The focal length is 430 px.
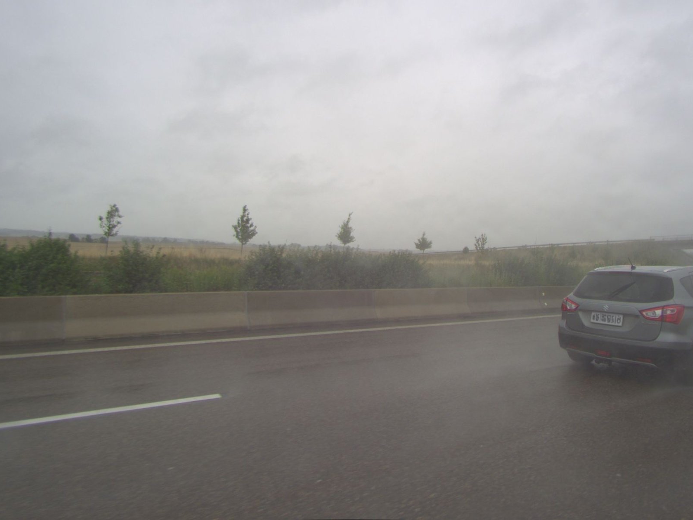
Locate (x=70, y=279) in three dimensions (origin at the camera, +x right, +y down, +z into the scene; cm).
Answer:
(-561, 39, 881)

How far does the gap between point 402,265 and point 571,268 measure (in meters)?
8.03

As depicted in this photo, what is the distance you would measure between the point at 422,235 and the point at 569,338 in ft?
137

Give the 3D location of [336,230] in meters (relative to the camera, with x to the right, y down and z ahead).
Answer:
(-0.96, -2.67, 40.54)

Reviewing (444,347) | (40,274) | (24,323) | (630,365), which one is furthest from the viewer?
(40,274)

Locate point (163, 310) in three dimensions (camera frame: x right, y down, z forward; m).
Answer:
(-3.90, 1.04, 9.14)

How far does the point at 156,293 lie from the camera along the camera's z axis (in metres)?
9.08

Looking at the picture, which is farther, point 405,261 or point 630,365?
point 405,261

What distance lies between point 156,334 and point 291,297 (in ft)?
10.3

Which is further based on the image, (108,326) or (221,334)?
(221,334)

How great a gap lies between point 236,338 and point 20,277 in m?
4.29

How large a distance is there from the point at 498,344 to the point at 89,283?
321 inches

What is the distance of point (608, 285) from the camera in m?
4.35

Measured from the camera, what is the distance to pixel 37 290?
8298 millimetres

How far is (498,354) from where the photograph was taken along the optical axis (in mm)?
4961

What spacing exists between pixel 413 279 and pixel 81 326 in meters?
8.28

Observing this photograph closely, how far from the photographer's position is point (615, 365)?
4.31 metres

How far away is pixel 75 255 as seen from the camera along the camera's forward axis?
362 inches

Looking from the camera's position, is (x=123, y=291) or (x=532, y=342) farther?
(x=123, y=291)

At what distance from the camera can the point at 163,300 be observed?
30.1 ft

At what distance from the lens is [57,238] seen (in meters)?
8.82

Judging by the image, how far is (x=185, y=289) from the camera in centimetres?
940

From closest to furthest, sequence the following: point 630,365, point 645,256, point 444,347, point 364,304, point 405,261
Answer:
point 630,365
point 444,347
point 364,304
point 405,261
point 645,256
